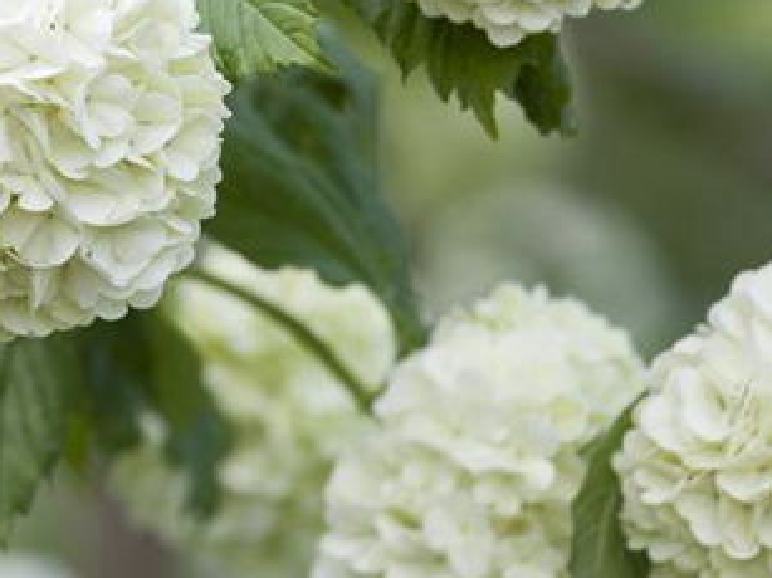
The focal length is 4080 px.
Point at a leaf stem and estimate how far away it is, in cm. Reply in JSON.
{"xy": [300, 335], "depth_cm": 72.6}
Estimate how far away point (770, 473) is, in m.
0.649
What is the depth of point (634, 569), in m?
0.673
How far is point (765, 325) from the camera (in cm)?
66.5
